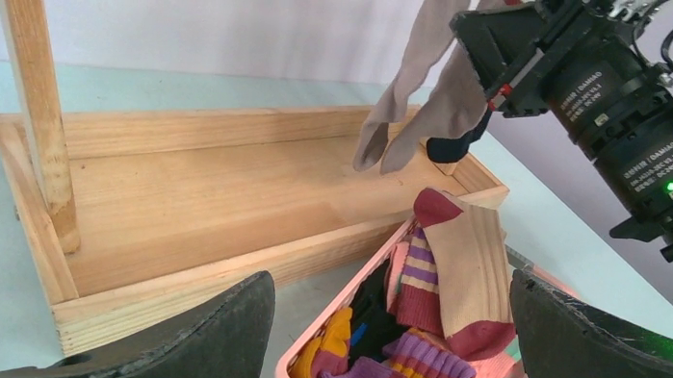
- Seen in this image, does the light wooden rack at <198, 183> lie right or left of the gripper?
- Left.
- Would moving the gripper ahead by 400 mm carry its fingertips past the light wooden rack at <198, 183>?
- Yes.
